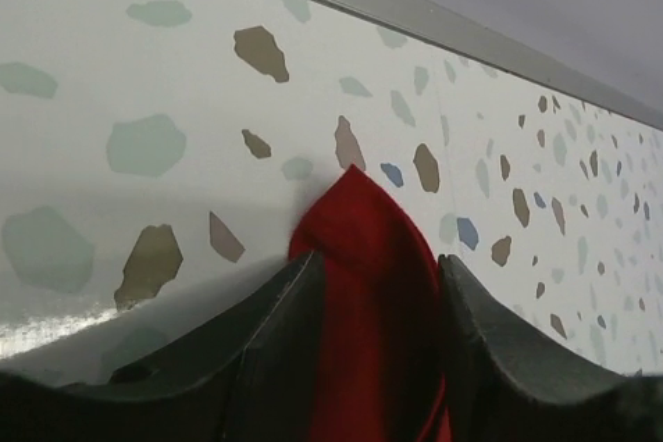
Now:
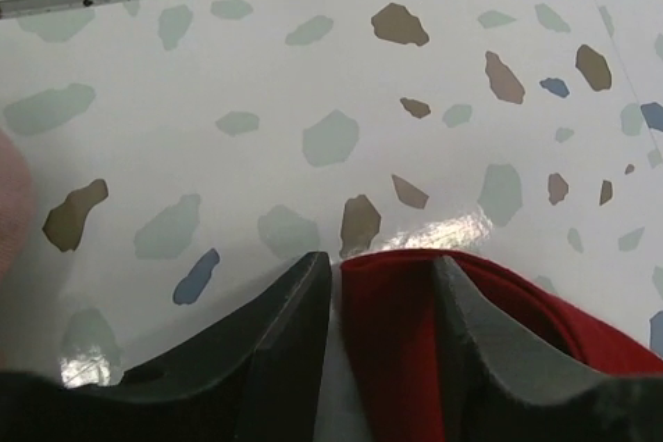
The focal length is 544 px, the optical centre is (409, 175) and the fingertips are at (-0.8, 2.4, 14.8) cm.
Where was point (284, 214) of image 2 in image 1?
[51, 222]
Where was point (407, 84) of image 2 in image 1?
[255, 116]
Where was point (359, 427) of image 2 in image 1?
out of view
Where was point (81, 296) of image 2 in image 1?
out of view
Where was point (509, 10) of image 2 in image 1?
[369, 84]
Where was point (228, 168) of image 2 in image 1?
out of view
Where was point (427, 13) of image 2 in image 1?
[293, 52]
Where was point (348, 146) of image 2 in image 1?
[166, 161]
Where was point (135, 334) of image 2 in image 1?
out of view
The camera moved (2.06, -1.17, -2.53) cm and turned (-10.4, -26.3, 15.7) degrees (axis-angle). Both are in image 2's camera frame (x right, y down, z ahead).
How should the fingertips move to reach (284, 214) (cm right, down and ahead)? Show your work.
In image 1: (51, 222)
Lens distortion: small
Corrected for the turn = (51, 222) rotated by (10.4, 26.3, -15.7) degrees = (350, 172)
Parallax in x = 350 - 284 = 66 px
Pixels from centre = 350 - 409 = -59 px
Depth = (focal length * move right - pixels from centre * move ahead) / parallax = (544 * 2.06 - (-59) * (-2.53)) / 66 = (1120.64 - 149.27) / 66 = 971.37 / 66 = 14.7 cm
Right of the camera = (x - centre x) * depth / focal length = (284 - 409) * 14.7 / 544 = -3.4 cm
Down from the camera = (y - centre y) * depth / focal length = (214 - 175) * 14.7 / 544 = 1.1 cm
Offset = (right, down, depth) - fingertips = (-3.4, 1.1, 14.7) - (-0.8, 2.4, 14.8) = (-2.6, -1.3, -0.1) cm
Is that point where the fingertips would close? maybe
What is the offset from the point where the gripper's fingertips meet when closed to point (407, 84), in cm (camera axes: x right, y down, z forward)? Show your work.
In image 1: (255, 116)
Lens distortion: small
Corrected for the turn = (255, 116) rotated by (10.4, 26.3, -15.7) degrees = (482, 26)
Parallax in x = 482 - 407 = 75 px
Pixels from centre = 482 - 409 = 73 px
Depth = (focal length * move right - pixels from centre * move ahead) / parallax = (544 * 2.06 - 73 * (-2.53)) / 75 = (1120.64 - (-184.69)) / 75 = 1305.33 / 75 = 17.4 cm
Right of the camera = (x - centre x) * depth / focal length = (407 - 409) * 17.4 / 544 = -0.1 cm
Down from the camera = (y - centre y) * depth / focal length = (84 - 175) * 17.4 / 544 = -2.9 cm
Offset = (right, down, depth) - fingertips = (-0.1, -2.9, 17.4) - (-0.8, 2.4, 14.8) = (0.7, -5.3, 2.6) cm
Is that point where the fingertips would close? no
